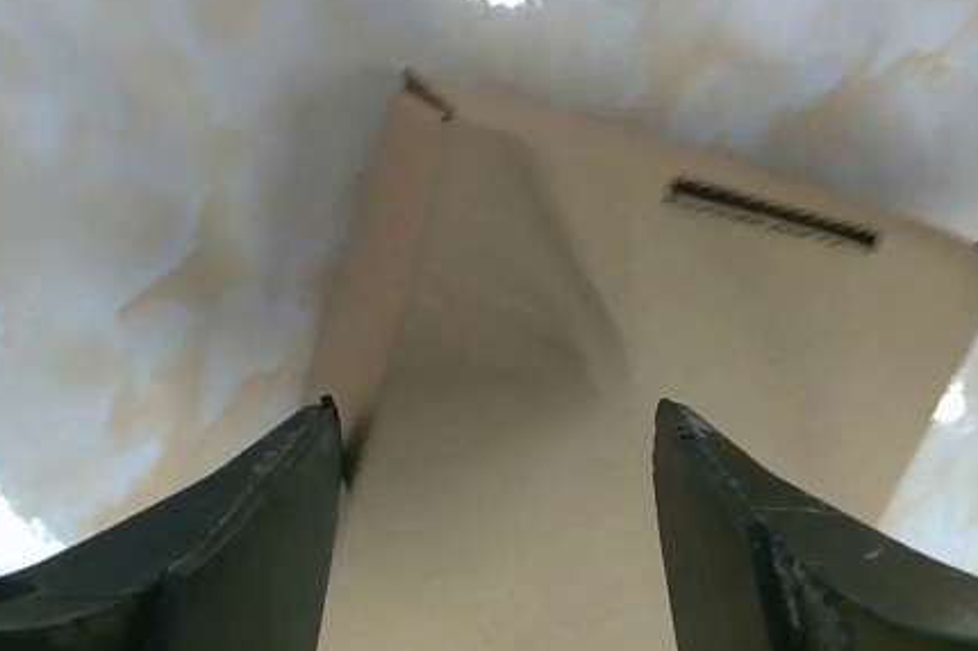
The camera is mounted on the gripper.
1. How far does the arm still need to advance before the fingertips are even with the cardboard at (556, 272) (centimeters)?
About 1.8 cm, forward only.
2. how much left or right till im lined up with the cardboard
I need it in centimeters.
1.0 cm right or so.
